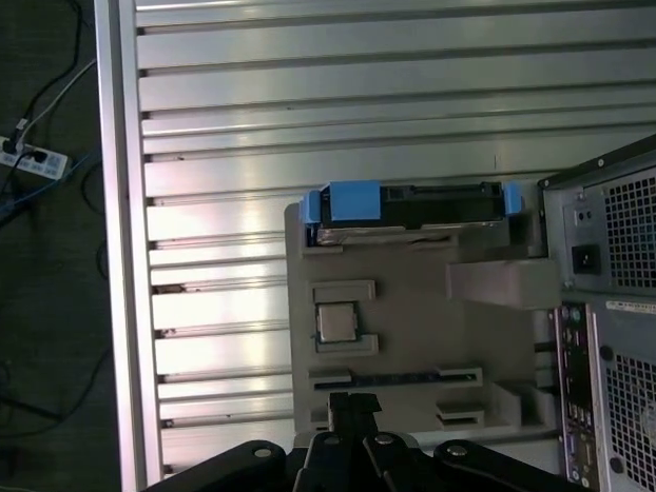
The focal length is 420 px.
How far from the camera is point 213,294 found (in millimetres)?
372

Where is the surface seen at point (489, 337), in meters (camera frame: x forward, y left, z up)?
(0.372, -0.144, -0.082)

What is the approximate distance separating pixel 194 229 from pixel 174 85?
134 mm

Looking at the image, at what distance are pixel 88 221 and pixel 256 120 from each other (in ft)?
3.38

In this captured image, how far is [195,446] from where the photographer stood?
36.5 cm

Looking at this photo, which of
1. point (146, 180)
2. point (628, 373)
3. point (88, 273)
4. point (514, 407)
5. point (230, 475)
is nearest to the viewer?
point (230, 475)

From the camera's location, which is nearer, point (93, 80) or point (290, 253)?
point (290, 253)

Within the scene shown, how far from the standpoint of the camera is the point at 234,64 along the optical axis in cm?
38.6

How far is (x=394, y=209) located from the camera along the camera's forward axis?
224 millimetres

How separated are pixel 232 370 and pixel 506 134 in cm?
33.1

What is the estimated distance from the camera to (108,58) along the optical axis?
1.240ft

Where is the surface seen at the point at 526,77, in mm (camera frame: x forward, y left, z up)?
(393, -186, 158)

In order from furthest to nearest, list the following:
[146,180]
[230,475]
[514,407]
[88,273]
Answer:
[88,273]
[146,180]
[514,407]
[230,475]

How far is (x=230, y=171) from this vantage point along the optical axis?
0.38 metres

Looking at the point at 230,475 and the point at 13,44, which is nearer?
the point at 230,475

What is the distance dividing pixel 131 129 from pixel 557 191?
0.39 metres

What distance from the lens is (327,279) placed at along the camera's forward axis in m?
0.37

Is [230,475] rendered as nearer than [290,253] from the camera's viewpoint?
Yes

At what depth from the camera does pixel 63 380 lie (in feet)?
3.83

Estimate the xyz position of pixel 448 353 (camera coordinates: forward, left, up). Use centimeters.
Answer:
(36.8, -10.7, -9.5)

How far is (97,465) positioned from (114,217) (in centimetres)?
112.5

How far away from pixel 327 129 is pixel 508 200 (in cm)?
20.9

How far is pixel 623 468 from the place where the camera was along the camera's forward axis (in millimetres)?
295
